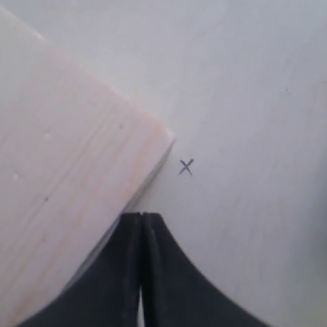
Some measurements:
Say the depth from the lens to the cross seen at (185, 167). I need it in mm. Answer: About 173 mm
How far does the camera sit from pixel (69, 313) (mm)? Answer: About 62 mm
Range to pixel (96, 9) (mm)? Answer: About 177 mm
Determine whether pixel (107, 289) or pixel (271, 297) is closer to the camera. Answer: Pixel (107, 289)
